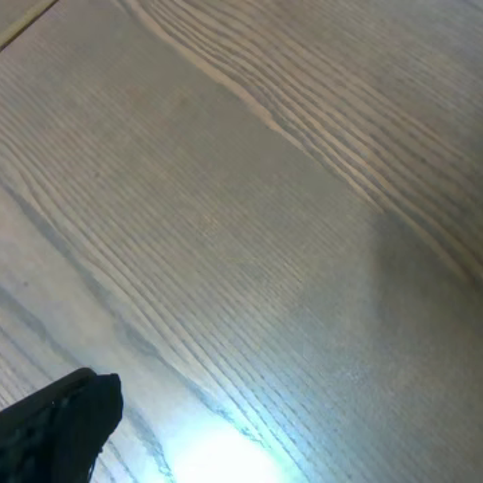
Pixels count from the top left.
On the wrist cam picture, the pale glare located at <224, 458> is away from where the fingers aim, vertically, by 19 centimetres down.
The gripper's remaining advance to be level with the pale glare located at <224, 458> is 13 centimetres.
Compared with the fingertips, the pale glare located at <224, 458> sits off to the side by 6 centimetres left.
